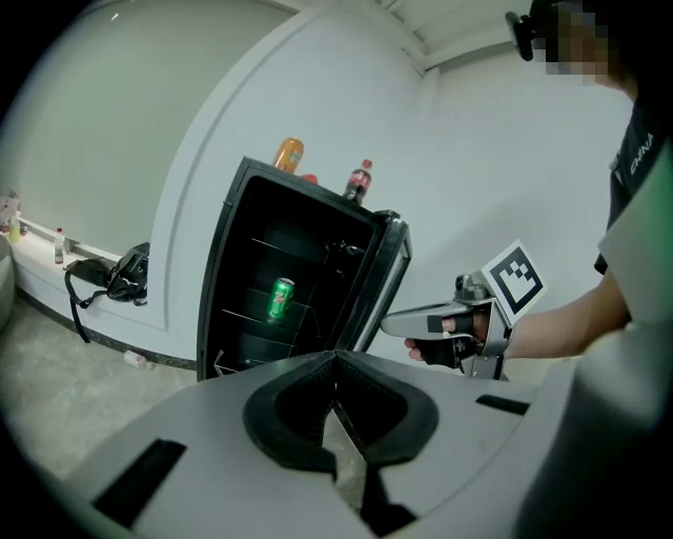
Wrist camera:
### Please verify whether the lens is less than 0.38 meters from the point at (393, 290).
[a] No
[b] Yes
a

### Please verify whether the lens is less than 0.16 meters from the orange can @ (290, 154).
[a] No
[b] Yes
a

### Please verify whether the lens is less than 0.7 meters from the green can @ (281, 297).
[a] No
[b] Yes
b

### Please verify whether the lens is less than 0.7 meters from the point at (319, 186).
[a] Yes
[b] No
a

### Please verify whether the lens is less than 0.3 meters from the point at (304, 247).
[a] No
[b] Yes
a

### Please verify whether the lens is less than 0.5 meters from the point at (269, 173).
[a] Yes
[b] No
a

